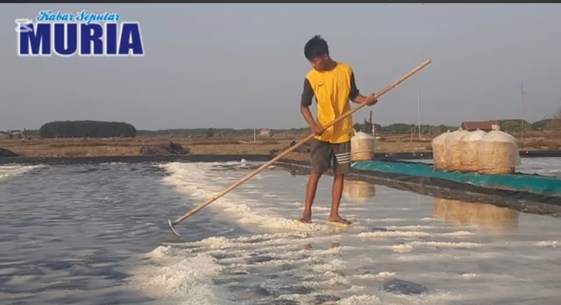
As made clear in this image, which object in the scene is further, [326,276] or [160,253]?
[160,253]

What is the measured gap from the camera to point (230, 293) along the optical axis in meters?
2.97

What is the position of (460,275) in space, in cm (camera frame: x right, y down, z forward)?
(91, 62, 328)

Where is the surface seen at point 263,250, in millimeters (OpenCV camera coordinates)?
(-111, 628, 4117)

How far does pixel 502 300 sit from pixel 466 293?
0.17m

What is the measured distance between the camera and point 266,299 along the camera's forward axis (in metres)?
2.86

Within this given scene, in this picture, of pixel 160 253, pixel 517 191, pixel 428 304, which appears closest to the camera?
pixel 428 304

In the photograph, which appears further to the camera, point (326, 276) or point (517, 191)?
point (517, 191)

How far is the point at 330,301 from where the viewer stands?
278 centimetres

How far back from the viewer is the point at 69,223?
5844 mm

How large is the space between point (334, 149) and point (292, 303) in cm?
270

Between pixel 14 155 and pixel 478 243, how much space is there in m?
26.2

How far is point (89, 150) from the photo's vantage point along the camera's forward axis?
38.1 meters

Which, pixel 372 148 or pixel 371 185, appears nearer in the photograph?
pixel 371 185

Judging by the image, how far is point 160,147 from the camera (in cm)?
3281

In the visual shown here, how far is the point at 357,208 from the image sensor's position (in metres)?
6.79

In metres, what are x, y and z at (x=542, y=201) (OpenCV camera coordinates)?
(2.69, 0.50, 6.62)

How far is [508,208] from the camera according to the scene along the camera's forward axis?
651cm

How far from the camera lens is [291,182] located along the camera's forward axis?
36.8ft

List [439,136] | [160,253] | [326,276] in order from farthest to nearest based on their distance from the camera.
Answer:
1. [439,136]
2. [160,253]
3. [326,276]

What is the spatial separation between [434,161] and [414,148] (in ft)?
76.8

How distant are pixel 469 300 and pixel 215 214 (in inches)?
149

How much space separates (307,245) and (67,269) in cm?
150
